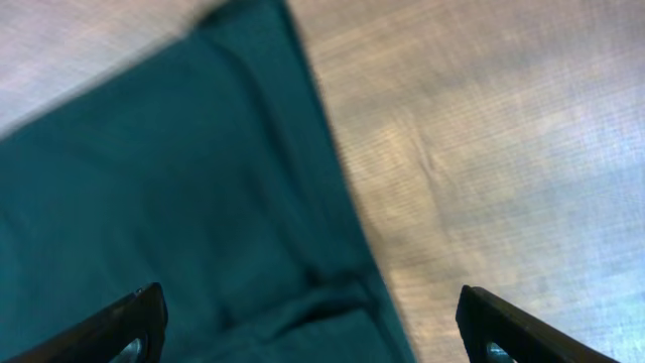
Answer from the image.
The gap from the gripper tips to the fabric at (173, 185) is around 0.12 metres.
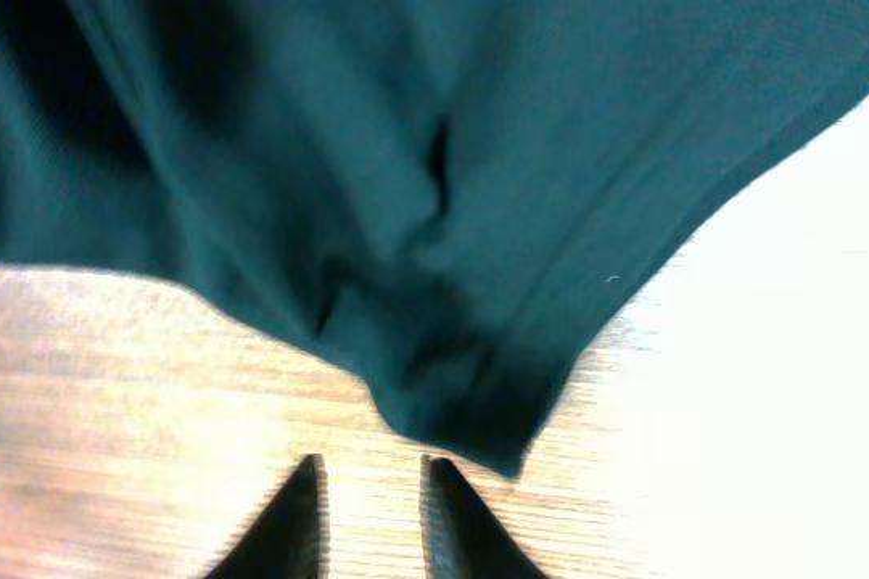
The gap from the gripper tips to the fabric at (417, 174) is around 0.07 metres.
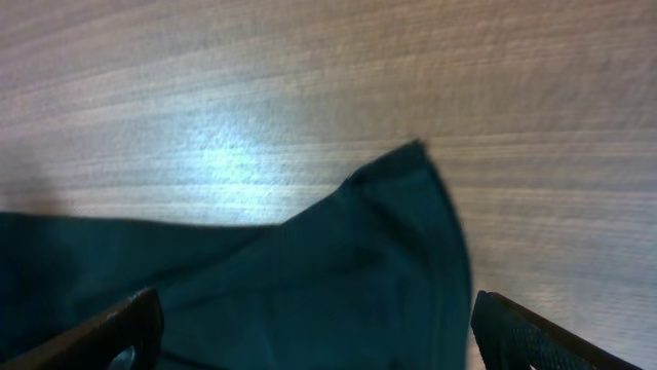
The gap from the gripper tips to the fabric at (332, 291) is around 0.11 metres.
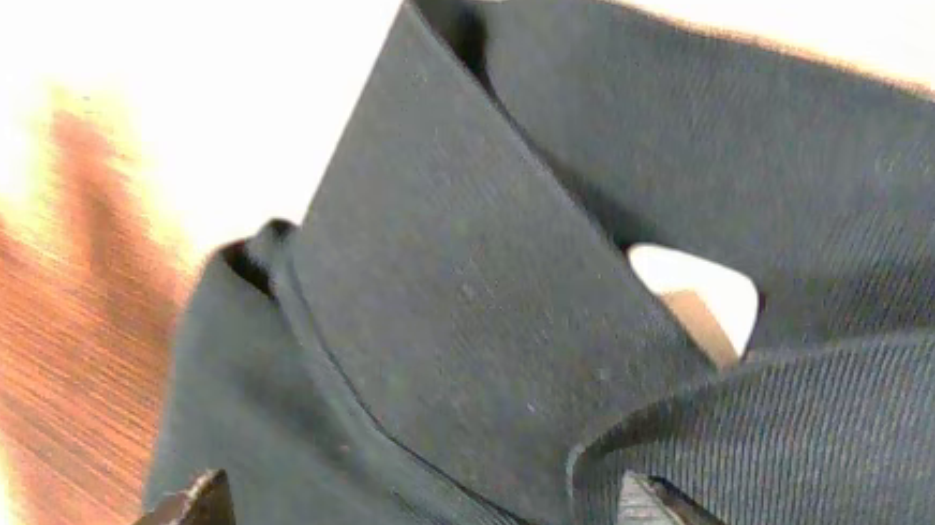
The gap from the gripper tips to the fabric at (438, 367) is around 0.05 metres.
